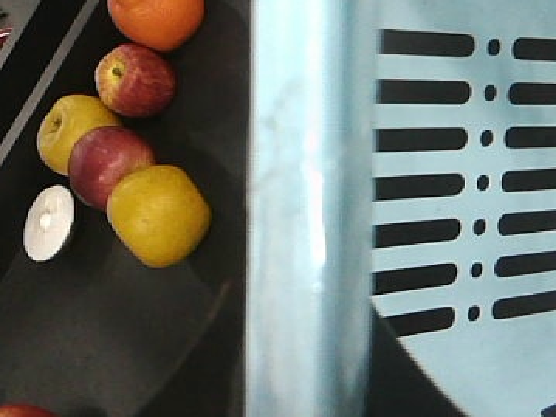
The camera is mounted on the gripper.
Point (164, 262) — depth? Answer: ~635 millimeters
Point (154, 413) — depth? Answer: ~81 millimeters
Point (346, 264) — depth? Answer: ~117 millimeters
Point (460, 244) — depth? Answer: ~324 millimeters
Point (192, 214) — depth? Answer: ~625 millimeters
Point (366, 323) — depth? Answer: ~105 millimeters
